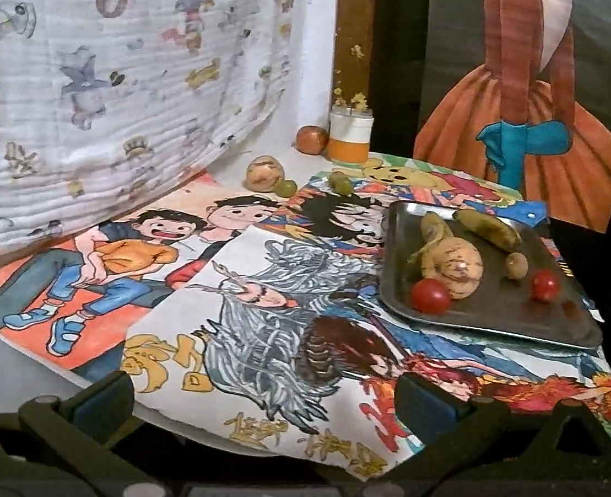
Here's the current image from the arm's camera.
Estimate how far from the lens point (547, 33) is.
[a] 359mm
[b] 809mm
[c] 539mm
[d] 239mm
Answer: [b]
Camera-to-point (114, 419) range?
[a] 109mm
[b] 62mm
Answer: [a]
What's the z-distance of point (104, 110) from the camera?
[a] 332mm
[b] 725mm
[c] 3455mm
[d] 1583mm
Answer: [a]
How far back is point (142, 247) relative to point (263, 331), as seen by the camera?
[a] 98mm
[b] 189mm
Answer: [a]
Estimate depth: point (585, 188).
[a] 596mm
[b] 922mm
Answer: [b]
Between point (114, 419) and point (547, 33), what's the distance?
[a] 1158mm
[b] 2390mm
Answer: [a]
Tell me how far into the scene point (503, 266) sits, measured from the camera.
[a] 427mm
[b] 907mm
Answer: [a]
